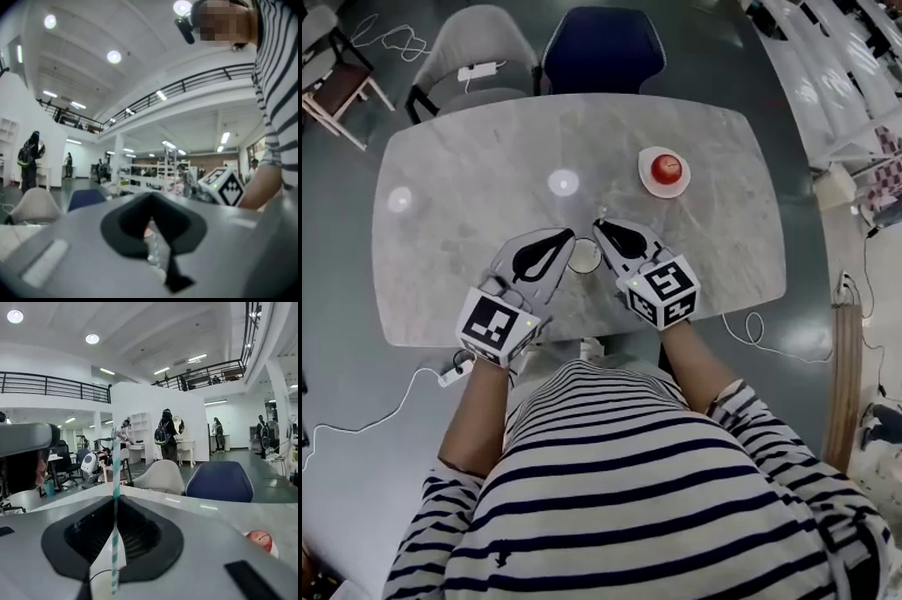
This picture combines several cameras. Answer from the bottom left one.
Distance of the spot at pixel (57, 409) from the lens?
about 3.15 m
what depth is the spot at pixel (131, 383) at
about 4.22 m
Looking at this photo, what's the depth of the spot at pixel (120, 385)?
about 4.50 m
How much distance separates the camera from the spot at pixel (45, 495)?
about 1.73 m
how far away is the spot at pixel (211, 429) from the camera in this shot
about 5.40 m
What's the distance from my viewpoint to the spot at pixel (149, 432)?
about 4.27 m
